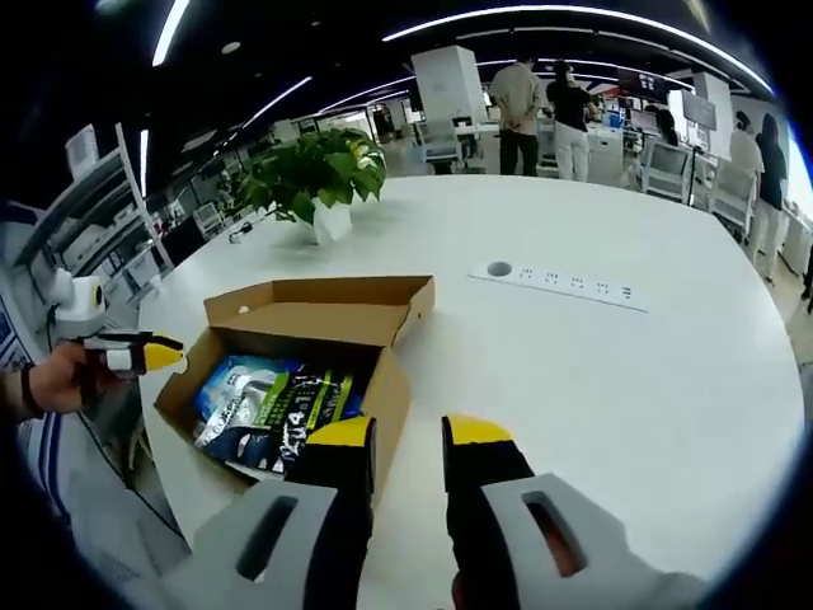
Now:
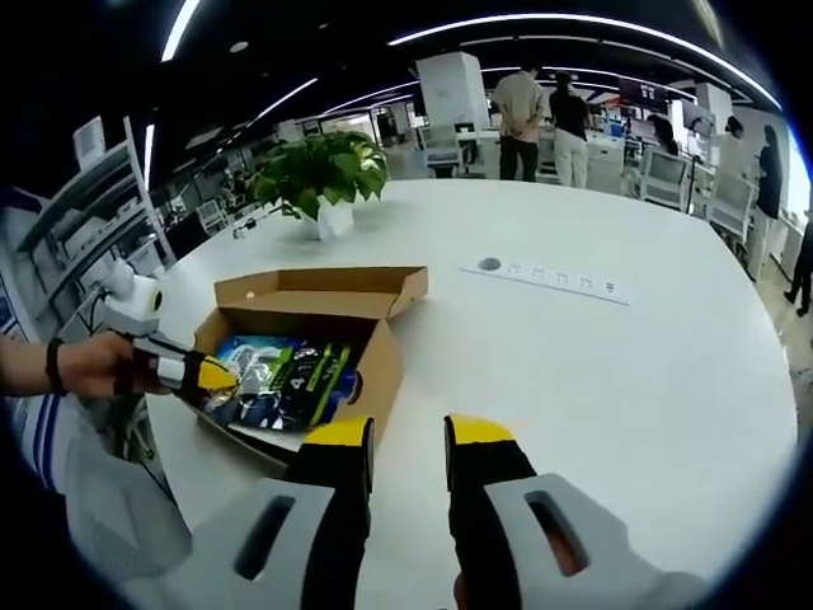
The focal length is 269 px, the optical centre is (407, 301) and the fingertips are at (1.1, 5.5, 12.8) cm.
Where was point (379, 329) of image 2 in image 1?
[383, 359]
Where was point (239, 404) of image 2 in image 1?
[235, 439]
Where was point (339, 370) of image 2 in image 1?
[341, 405]
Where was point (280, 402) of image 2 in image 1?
[278, 440]
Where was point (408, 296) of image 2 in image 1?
[414, 313]
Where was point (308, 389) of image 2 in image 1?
[308, 426]
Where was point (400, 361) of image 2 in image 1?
[408, 387]
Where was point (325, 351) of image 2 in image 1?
[325, 379]
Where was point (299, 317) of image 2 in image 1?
[296, 340]
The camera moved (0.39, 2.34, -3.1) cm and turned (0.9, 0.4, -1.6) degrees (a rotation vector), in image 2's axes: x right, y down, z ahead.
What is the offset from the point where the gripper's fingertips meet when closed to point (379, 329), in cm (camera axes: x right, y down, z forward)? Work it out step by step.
Match in image 1: (383, 359)
Lens distortion: small
Corrected for the turn = (383, 359) rotated by (-0.9, -0.4, 1.6) degrees = (379, 363)
Shift in y = 363 - 329 = 34 px
Pixels from centre = 363 - 301 = 62 px
Depth = (focal length · move down - pixels from centre · move ahead) / shift = (269 · 2.34 - 62 · (-3.1)) / 34 = (629.46 - (-192.2)) / 34 = 821.66 / 34 = 24.2 cm
Right of the camera = (x - centre x) · depth / focal length = (379 - 407) · 24.2 / 269 = -2.5 cm
Down from the camera = (y - centre y) · depth / focal length = (329 - 301) · 24.2 / 269 = 2.5 cm
Offset = (right, down, depth) - fingertips = (-2.5, 2.5, 24.2) - (1.1, 5.5, 12.8) = (-3.6, -3.0, 11.4) cm
Between the fingers? no
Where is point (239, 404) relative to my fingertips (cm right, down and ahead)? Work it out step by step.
Match in image 1: (235, 439)
Lens distortion: too large to triangulate
Depth by eye ≈ 21.3 cm
Right of the camera ≈ -16.6 cm
Down from the camera ≈ 10.2 cm
Offset = (right, down, depth) - fingertips = (-16.6, 10.2, 21.3) - (1.1, 5.5, 12.8) = (-17.7, 4.7, 8.5) cm
Between the fingers? no
